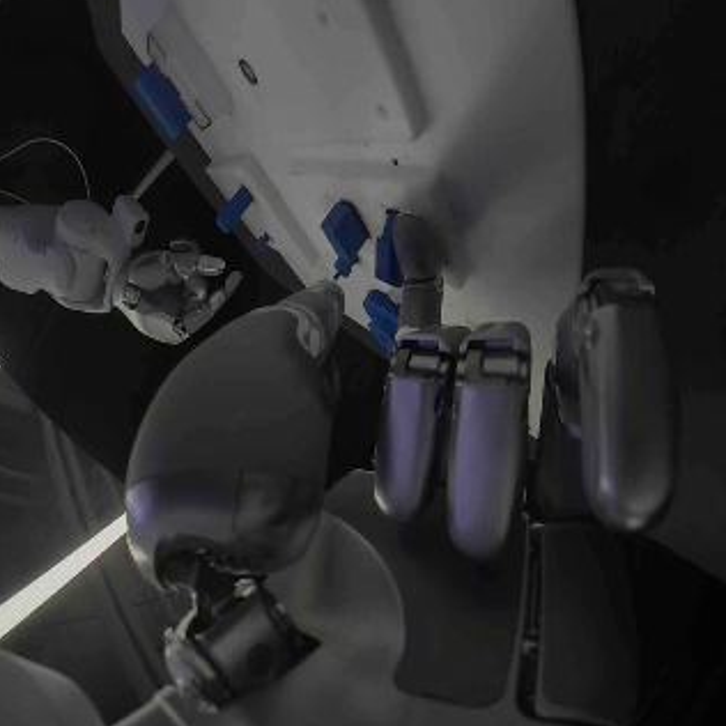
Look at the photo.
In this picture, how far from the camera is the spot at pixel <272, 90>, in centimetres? ~12.0 centimetres
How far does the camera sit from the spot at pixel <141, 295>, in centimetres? ~33.3 centimetres
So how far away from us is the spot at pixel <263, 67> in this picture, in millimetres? ~110 millimetres
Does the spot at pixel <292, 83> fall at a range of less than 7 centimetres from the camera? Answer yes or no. No
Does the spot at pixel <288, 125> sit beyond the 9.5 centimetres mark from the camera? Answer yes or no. Yes
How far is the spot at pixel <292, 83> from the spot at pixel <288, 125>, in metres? ~0.030 metres
